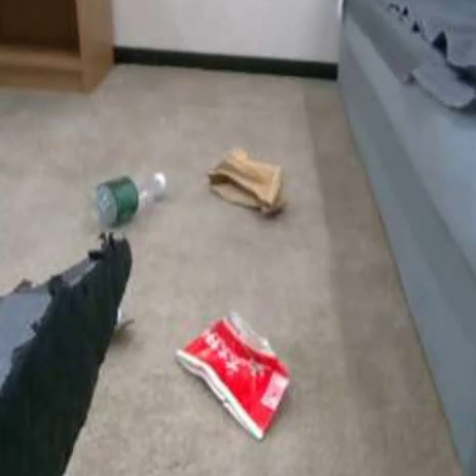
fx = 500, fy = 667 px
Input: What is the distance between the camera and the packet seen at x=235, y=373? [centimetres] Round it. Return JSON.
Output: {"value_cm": 69}
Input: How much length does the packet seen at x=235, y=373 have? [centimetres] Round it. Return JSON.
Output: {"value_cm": 15}
